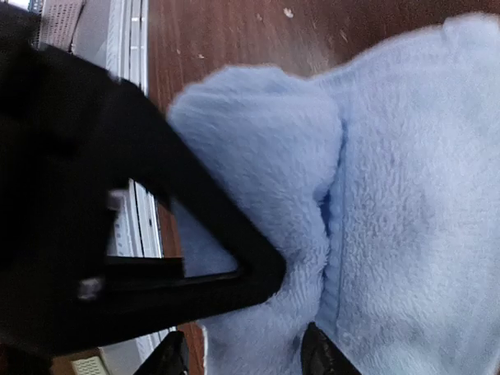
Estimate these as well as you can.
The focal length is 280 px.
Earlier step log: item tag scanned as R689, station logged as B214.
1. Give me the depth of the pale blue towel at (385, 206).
9.5 cm
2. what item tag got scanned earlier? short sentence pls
The scanned item tag was R689.
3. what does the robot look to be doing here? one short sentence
It looks to be handling or folding a soft cloth.
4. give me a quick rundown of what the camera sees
A fluffy pale blue cloth, bunched or folded, lies on a dark brown surface. Black gripper parts reach in from the left and bottom, close to the cloth. Some light grey or white items sit along the left side.
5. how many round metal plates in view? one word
Zero
